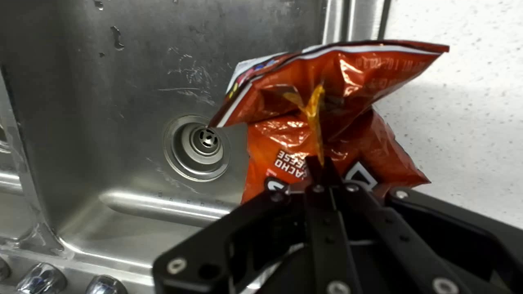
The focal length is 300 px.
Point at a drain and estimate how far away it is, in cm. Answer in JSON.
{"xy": [195, 143], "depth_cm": 51.9}
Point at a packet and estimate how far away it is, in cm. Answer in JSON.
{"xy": [304, 93], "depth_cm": 14.5}
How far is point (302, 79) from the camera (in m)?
0.14
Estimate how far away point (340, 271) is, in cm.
7.5
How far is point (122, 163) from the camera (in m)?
0.52
